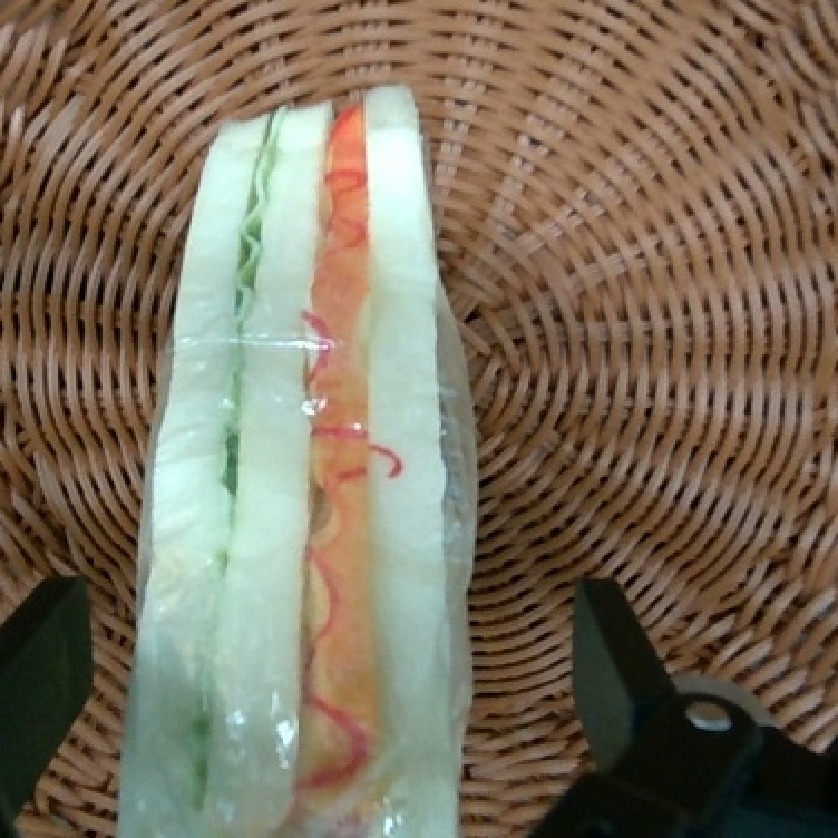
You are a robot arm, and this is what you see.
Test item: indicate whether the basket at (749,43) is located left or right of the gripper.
Right.

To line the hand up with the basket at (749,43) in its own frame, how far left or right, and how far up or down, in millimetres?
Right by 93 mm / up by 109 mm.

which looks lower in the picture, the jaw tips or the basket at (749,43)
The jaw tips.

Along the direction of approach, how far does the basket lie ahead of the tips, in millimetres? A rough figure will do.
About 54 mm.

